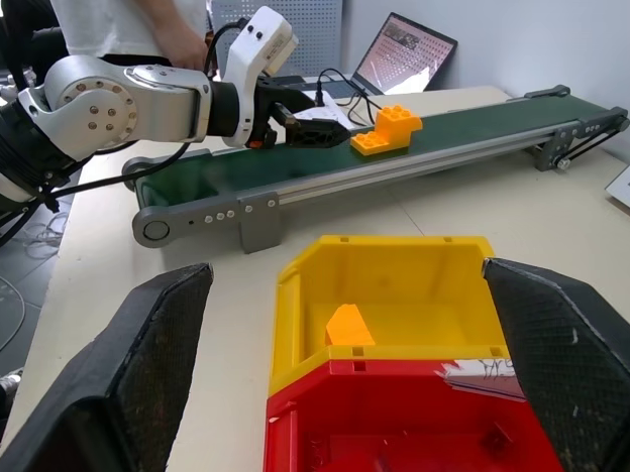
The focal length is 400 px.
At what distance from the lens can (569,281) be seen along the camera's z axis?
7.6 cm

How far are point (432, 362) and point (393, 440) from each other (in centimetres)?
6.8

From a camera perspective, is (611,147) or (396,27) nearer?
(611,147)

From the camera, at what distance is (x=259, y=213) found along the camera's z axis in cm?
39.9

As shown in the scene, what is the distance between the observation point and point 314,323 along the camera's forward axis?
348 millimetres

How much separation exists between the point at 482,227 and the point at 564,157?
0.224 metres

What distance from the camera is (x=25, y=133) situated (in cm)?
28.2

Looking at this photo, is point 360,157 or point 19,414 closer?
point 19,414

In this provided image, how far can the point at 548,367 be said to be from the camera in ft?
0.243

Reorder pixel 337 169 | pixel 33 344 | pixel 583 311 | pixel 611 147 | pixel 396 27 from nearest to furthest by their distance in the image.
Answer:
pixel 583 311, pixel 33 344, pixel 337 169, pixel 611 147, pixel 396 27

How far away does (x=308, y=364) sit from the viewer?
24.7 centimetres

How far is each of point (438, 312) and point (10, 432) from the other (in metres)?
0.344

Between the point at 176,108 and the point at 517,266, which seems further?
the point at 176,108

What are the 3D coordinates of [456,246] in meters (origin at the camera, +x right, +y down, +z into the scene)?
(0.118, 0.009, 0.331)

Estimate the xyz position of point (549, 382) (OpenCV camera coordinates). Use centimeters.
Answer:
(4.4, 2.7, 7.4)

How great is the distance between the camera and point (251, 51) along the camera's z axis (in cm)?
34.8

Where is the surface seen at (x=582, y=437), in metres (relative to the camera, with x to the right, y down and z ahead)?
(0.044, 0.033, 0.065)

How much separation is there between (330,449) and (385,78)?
3.869 ft

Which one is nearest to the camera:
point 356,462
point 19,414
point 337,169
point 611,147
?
point 356,462

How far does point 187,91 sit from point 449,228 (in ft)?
1.061

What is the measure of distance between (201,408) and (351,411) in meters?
0.115

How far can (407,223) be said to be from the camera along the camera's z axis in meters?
0.478

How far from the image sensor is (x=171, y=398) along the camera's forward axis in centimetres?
7.4
